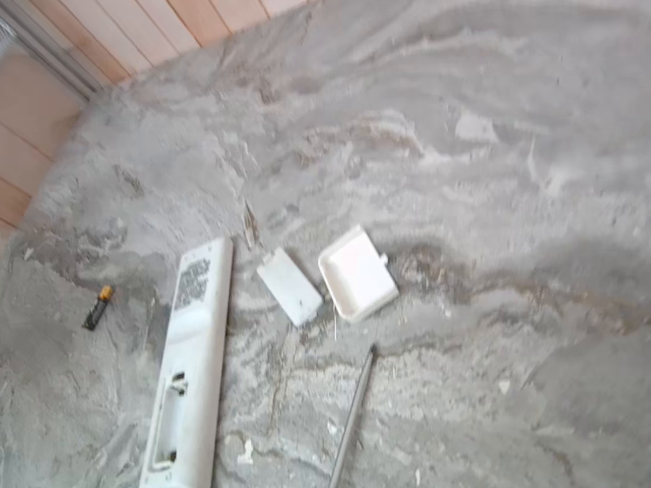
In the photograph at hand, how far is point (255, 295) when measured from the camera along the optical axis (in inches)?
12.34

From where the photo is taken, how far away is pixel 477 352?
21.0cm

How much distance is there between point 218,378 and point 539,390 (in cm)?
19.8

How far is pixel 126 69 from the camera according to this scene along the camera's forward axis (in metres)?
0.753

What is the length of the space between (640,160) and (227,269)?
27.0 centimetres

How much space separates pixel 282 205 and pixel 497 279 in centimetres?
18.4

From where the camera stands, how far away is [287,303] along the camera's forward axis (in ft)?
0.934

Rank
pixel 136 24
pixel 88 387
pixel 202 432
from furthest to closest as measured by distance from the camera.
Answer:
pixel 136 24
pixel 88 387
pixel 202 432

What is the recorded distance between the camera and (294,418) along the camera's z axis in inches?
9.62

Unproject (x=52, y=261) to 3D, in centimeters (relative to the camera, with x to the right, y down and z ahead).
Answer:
(-33.9, 2.2, 52.7)

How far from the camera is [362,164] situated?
12.73 inches

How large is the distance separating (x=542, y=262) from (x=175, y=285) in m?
0.291

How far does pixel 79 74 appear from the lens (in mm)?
784

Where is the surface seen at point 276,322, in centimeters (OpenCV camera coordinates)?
(-3.5, 5.2, 29.1)

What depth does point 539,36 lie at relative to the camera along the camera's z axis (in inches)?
11.64

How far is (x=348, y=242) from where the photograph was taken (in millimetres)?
284

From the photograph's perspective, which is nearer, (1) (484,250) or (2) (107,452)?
(1) (484,250)

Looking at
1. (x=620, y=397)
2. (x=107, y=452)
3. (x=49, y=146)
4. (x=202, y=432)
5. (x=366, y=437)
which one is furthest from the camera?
(x=49, y=146)

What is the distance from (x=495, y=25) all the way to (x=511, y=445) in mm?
278

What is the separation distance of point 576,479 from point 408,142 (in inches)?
8.69

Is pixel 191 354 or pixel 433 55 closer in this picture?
pixel 191 354

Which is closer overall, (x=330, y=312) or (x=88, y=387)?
(x=330, y=312)

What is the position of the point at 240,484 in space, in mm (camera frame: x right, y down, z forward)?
(-51, 136, 241)
